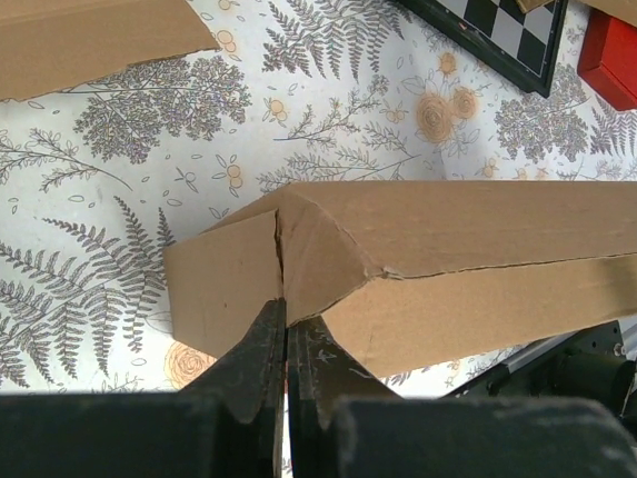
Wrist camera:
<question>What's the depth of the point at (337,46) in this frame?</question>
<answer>Approx. 38.5 cm.</answer>
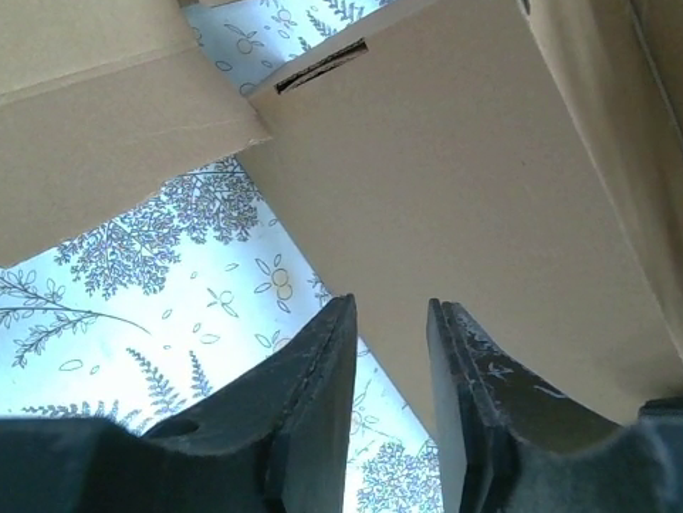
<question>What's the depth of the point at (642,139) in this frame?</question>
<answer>Approx. 18.9 cm.</answer>
